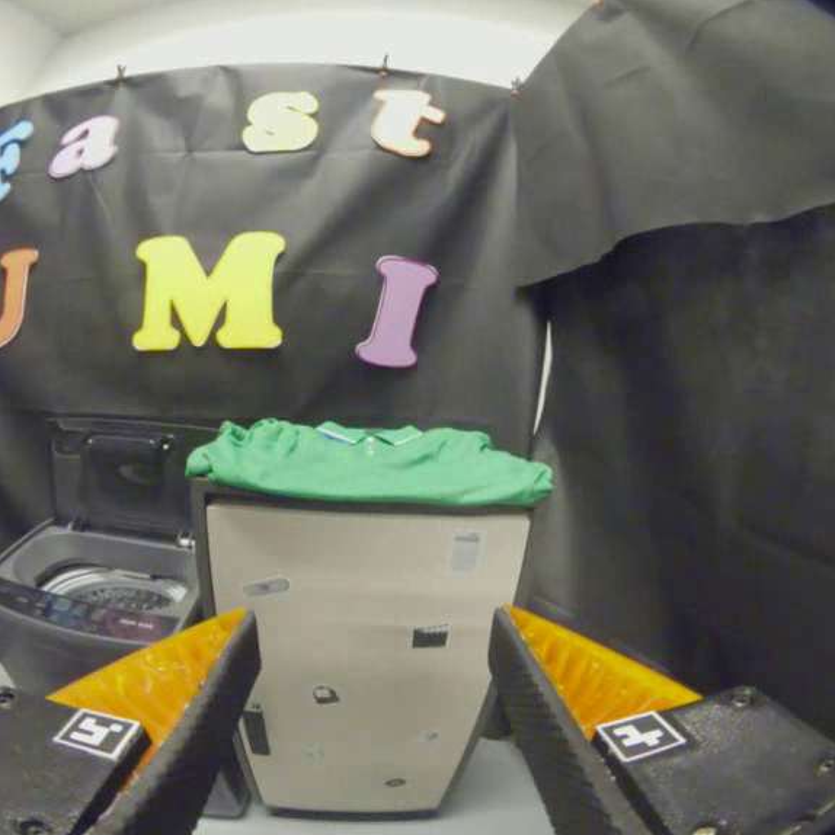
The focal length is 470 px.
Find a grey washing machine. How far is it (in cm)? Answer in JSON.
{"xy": [89, 592], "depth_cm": 67.0}
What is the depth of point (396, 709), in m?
0.560
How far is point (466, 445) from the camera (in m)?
0.650
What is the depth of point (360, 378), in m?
1.105
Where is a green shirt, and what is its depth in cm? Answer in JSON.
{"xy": [400, 466], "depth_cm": 56.5}
